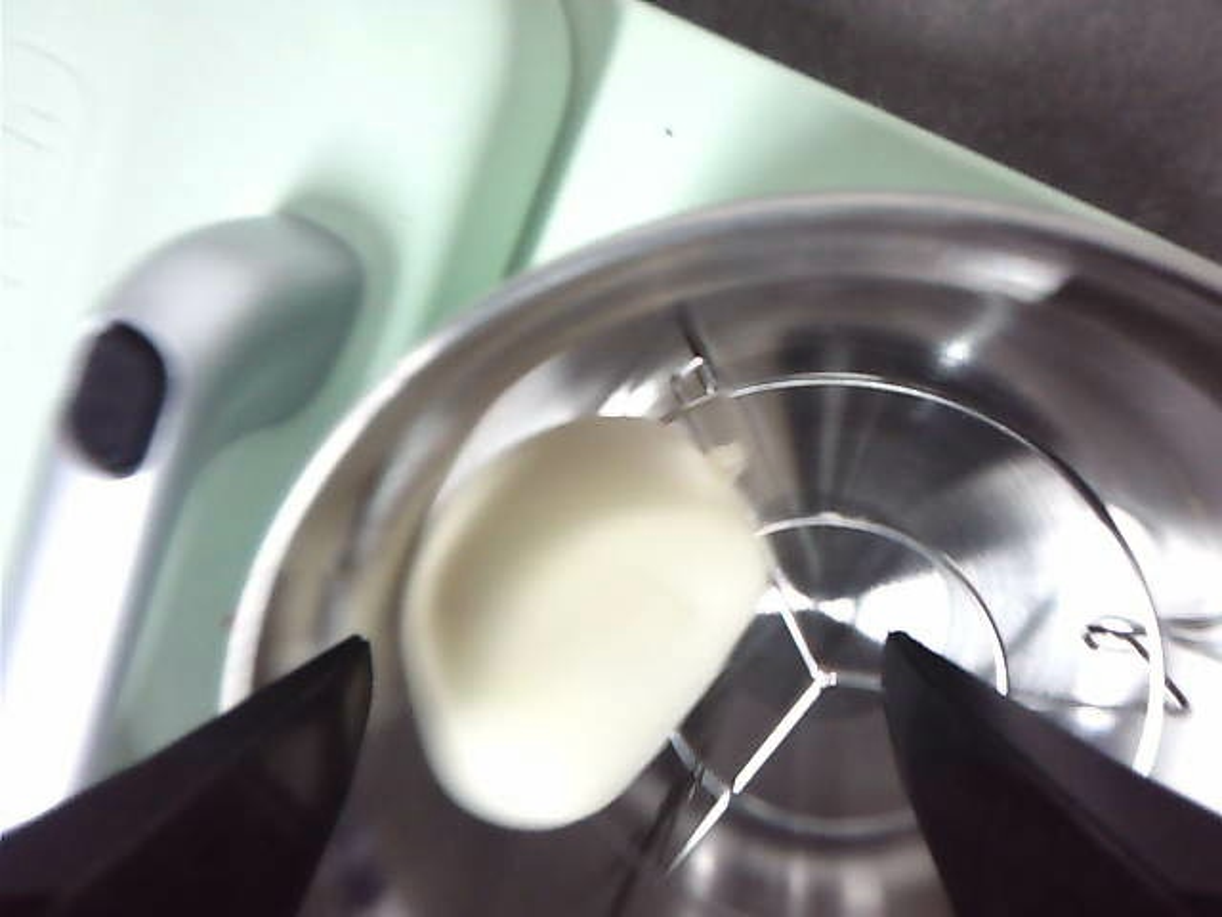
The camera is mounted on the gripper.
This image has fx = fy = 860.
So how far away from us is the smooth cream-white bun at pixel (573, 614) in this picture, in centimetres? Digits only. 12.4
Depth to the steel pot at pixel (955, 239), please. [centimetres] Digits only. 11.8
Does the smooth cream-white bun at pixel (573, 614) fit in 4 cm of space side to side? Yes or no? No.
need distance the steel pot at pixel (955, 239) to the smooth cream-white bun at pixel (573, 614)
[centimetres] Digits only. 7.4
